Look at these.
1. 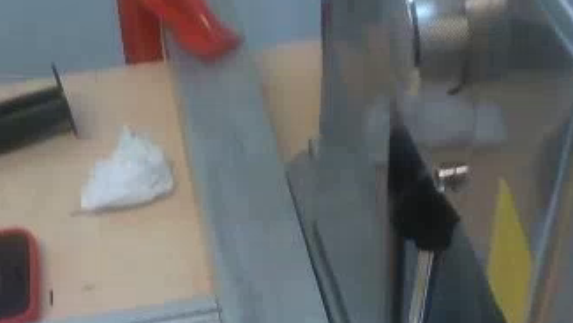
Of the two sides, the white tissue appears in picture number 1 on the left.
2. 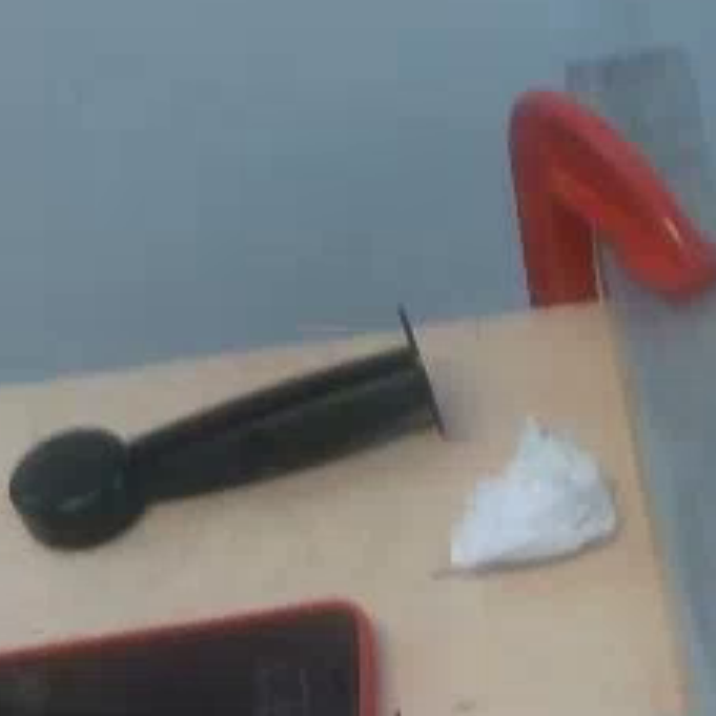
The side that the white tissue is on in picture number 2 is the right.
